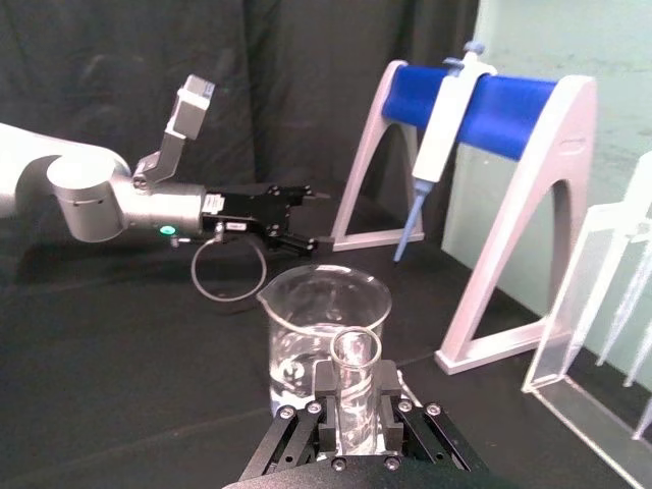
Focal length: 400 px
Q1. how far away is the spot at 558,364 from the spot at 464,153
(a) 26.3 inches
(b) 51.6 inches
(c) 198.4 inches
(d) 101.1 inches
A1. (a) 26.3 inches

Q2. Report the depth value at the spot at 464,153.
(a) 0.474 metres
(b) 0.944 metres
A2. (b) 0.944 metres

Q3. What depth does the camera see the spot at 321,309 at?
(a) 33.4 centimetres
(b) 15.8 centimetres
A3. (a) 33.4 centimetres

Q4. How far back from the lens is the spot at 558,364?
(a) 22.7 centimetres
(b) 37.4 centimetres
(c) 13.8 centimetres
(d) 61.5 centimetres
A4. (b) 37.4 centimetres

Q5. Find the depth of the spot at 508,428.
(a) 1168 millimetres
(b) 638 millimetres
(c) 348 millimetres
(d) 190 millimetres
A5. (c) 348 millimetres

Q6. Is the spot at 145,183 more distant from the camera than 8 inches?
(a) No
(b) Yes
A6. (b) Yes

